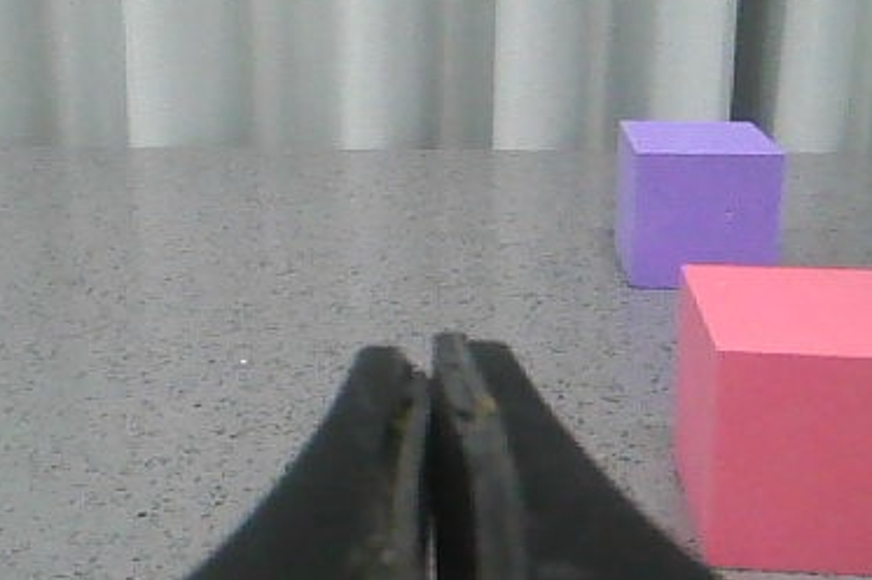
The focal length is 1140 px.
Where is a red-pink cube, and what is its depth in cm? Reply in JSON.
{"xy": [824, 380], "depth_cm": 28.1}
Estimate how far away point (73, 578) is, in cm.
29.3
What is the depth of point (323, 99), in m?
0.741
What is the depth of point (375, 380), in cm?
11.0
